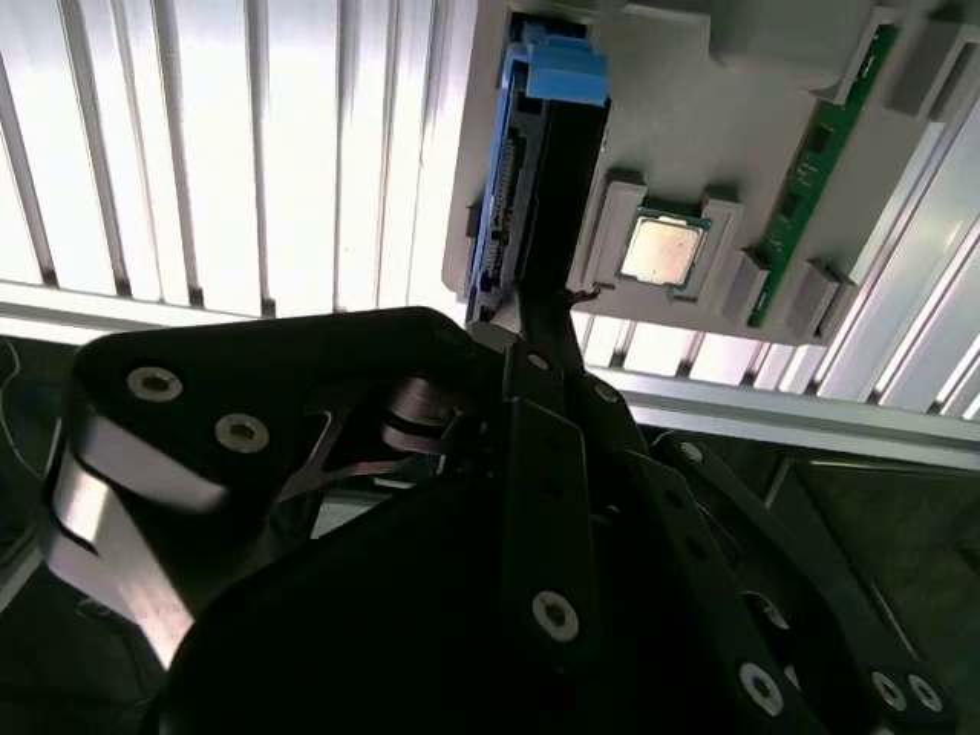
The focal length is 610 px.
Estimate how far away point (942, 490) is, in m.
1.35
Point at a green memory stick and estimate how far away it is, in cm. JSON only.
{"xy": [835, 138], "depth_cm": 25.1}
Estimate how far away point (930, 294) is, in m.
0.32
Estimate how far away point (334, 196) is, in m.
0.30
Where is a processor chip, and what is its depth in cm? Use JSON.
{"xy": [662, 250], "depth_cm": 28.9}
